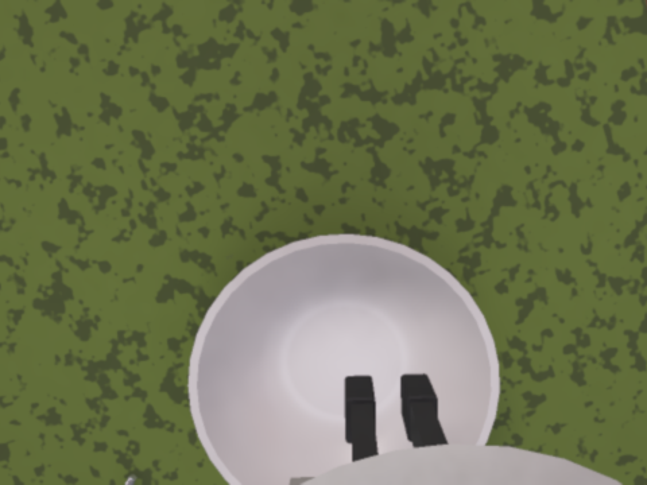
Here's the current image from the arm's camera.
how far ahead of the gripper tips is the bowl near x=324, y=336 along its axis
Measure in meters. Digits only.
0.056
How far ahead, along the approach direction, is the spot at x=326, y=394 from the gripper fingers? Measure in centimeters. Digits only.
5.6
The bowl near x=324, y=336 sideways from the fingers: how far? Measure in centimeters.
2.1 to the left
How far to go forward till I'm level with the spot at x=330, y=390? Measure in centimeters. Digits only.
5.6
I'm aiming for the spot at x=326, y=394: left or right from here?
left
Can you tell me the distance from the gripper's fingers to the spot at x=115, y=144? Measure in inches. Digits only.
5.6
